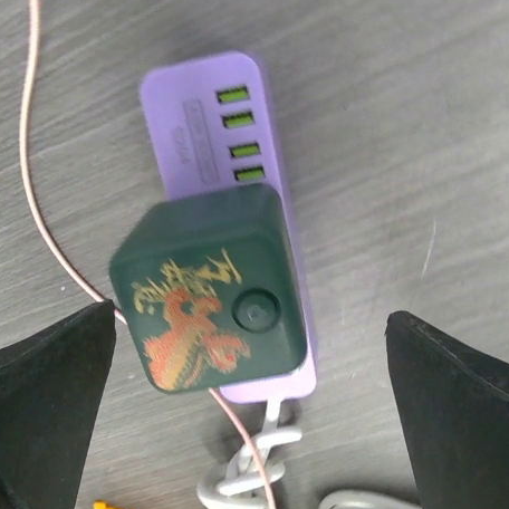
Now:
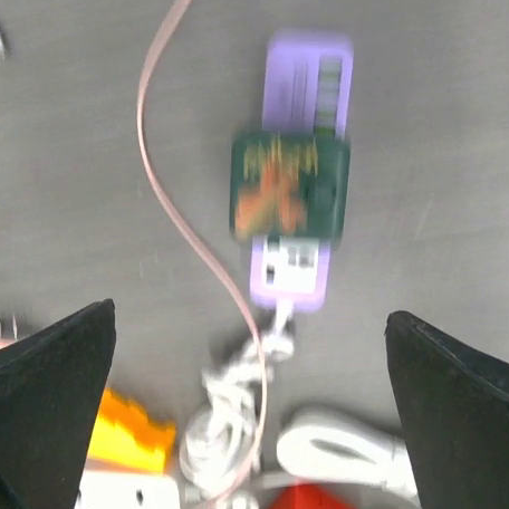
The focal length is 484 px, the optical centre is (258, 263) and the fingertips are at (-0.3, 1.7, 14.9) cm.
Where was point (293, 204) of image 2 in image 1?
[221, 331]
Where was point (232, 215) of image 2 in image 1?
[147, 369]
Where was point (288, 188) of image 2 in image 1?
[207, 310]
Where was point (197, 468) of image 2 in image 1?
out of view
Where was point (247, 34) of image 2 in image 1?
[116, 72]
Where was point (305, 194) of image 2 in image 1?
[233, 315]
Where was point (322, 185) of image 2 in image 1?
[252, 300]
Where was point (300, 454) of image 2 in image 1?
out of view
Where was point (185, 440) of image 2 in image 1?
out of view
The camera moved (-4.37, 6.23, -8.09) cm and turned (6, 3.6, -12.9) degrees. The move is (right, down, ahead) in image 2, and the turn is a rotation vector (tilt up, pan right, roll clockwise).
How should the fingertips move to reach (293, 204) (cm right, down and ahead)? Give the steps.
In image 1: (221, 331)
Lens distortion: small
Corrected for the turn = (221, 331) rotated by (-6, -3.6, 12.9) degrees = (169, 370)
Parallax in y = 370 − 204 = 166 px
Pixels from centre = 370 − 263 = 107 px
Depth = (focal length × move down − pixels from centre × move ahead) ÷ parallax = (484 × 6.23 − 107 × (-8.09)) ÷ 166 = (3015.32 − (-865.63)) ÷ 166 = 3880.95 ÷ 166 = 23.4 cm
Right of the camera = (x − centre x) × depth ÷ focal length = (293 − 258) × 23.4 ÷ 484 = 1.7 cm
Down from the camera = (y − centre y) × depth ÷ focal length = (204 − 263) × 23.4 ÷ 484 = -2.9 cm
Offset = (right, down, depth) − fingertips = (1.7, -2.9, 23.4) − (-0.3, 1.7, 14.9) = (2.0, -4.6, 8.5) cm
Would closing now pinch that exact spot? no
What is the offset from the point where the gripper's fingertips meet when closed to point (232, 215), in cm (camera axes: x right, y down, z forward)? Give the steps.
In image 1: (147, 369)
Lens distortion: small
Corrected for the turn = (147, 369) rotated by (-6, -3.6, 12.9) degrees = (83, 393)
Parallax in y = 393 − 215 = 178 px
Pixels from centre = 393 − 263 = 130 px
Depth = (focal length × move down − pixels from centre × move ahead) ÷ parallax = (484 × 6.23 − 130 × (-8.09)) ÷ 178 = (3015.32 − (-1051.7)) ÷ 178 = 4067.02 ÷ 178 = 22.8 cm
Right of the camera = (x − centre x) × depth ÷ focal length = (232 − 258) × 22.8 ÷ 484 = -1.2 cm
Down from the camera = (y − centre y) × depth ÷ focal length = (215 − 263) × 22.8 ÷ 484 = -2.3 cm
Offset = (right, down, depth) − fingertips = (-1.2, -2.3, 22.8) − (-0.3, 1.7, 14.9) = (-0.9, -4.0, 7.9) cm
Would closing now pinch that exact spot? no
